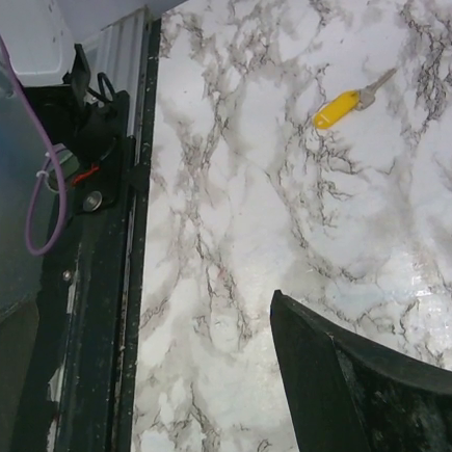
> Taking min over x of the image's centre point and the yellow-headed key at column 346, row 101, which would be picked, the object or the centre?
the centre
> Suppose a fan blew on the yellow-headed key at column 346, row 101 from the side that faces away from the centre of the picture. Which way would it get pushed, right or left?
left
